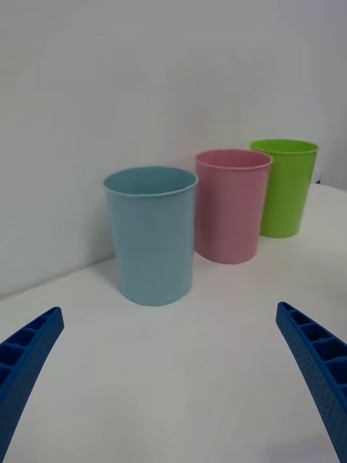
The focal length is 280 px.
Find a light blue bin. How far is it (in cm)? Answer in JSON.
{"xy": [150, 236], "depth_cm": 45.9}
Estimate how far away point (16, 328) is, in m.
0.493
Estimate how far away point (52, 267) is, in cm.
60.3
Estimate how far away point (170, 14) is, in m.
0.545
